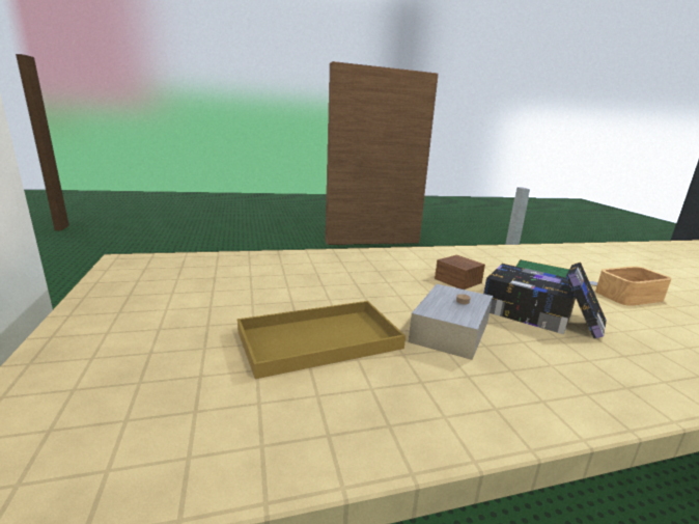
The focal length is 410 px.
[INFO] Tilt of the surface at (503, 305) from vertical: 0°
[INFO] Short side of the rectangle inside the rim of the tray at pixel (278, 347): 3 inches
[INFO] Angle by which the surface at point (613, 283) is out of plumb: 1°
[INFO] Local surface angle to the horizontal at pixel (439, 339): 90°
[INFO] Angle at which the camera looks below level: 19°
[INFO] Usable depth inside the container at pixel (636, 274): 1 inch
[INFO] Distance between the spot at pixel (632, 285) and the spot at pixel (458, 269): 9 inches
